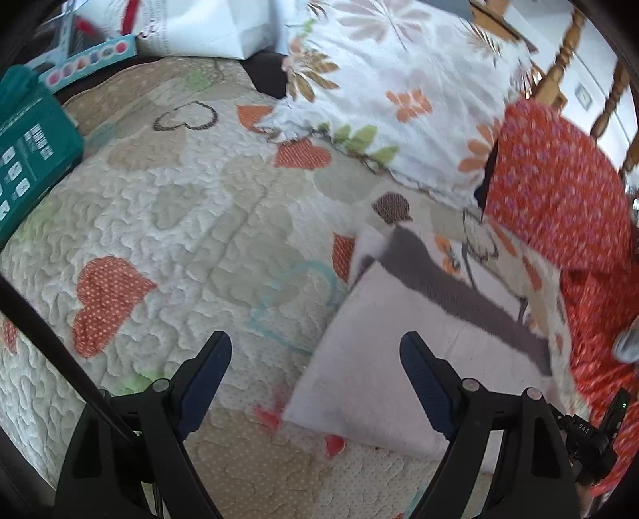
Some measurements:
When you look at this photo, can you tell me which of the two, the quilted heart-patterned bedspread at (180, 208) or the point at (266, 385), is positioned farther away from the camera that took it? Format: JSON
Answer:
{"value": "quilted heart-patterned bedspread at (180, 208)"}
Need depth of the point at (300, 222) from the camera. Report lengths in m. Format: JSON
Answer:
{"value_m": 0.268}
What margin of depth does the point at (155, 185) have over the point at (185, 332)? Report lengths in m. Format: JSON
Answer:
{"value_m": 0.056}
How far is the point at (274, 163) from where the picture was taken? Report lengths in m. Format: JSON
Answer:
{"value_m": 0.301}
